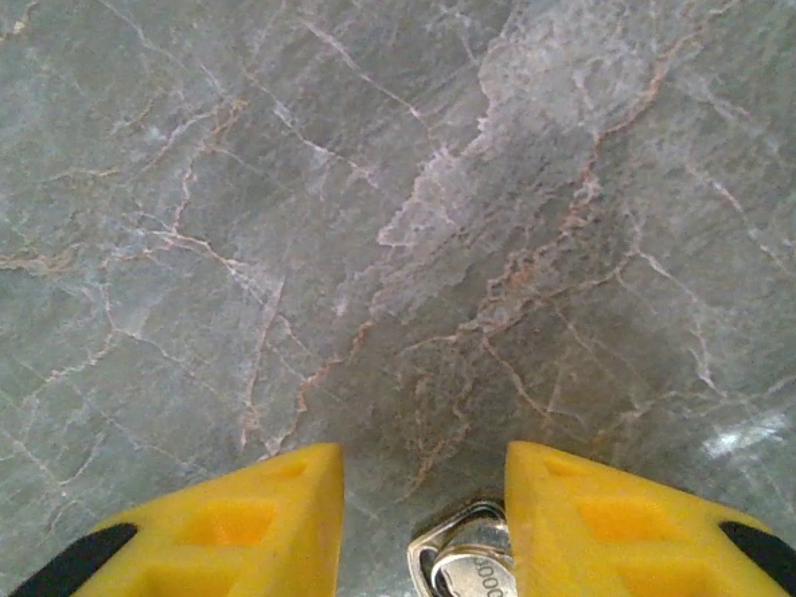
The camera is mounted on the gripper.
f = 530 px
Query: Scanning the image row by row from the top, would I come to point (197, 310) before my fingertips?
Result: yes
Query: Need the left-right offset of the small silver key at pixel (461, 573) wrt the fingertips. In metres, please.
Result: right by 0.007
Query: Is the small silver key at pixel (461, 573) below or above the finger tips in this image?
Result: below
